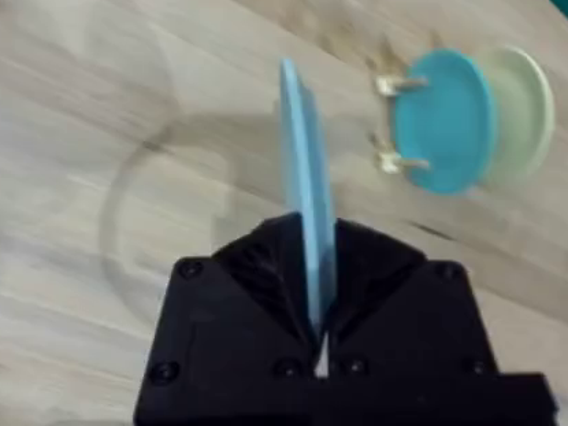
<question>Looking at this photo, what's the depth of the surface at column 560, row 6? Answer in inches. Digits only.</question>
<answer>18.2</answer>
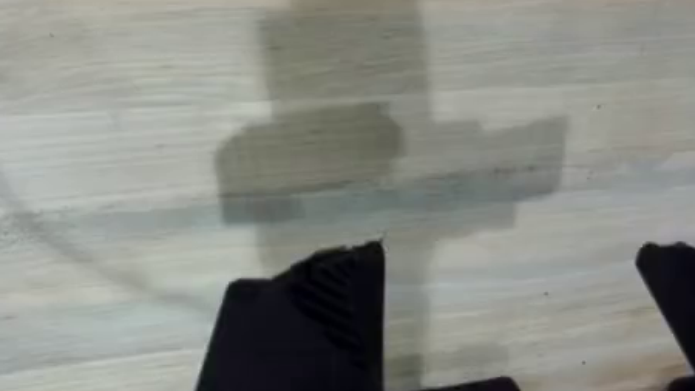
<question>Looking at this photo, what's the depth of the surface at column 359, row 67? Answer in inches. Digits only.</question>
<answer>11.2</answer>
